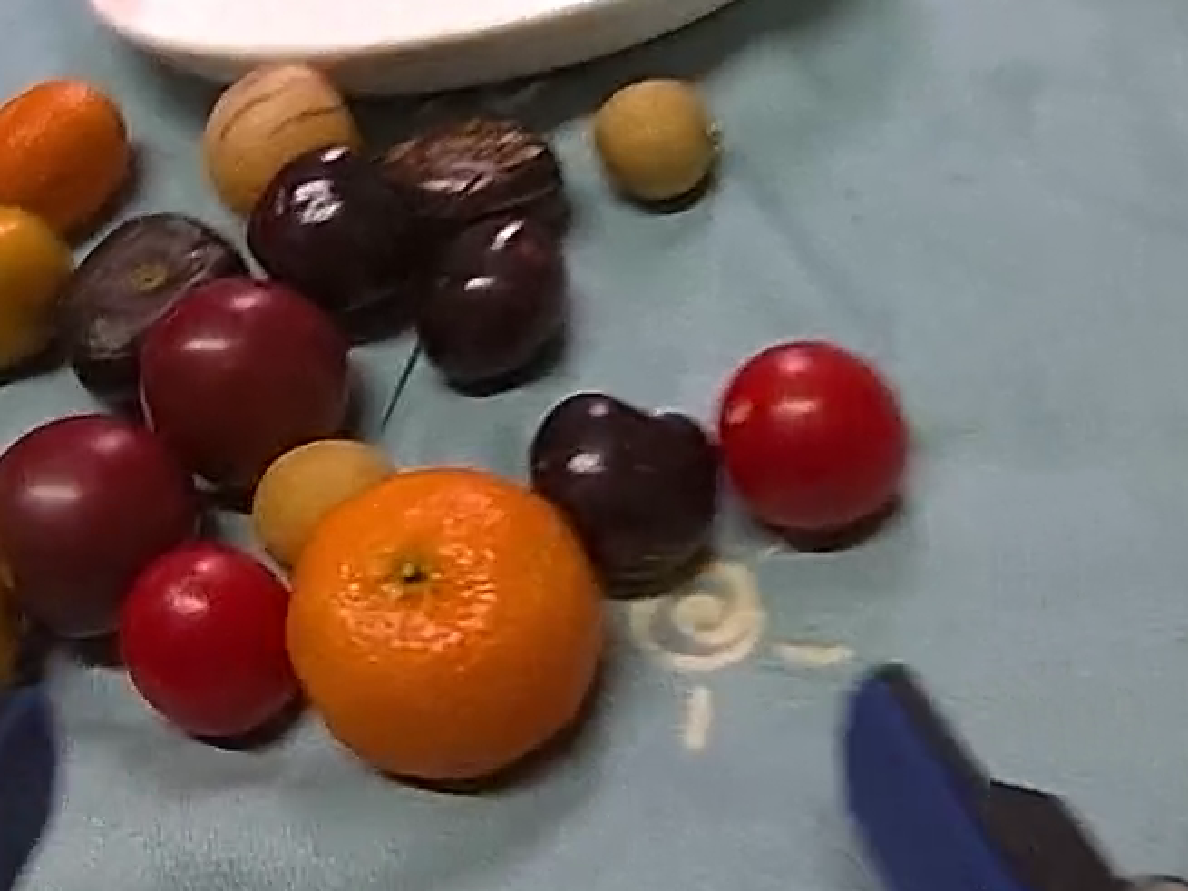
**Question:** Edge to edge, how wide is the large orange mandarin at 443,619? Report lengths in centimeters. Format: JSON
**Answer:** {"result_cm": 4.3}

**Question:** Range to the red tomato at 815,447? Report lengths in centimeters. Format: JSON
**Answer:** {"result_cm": 16.8}

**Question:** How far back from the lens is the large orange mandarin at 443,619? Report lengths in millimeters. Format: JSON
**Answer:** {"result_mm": 146}

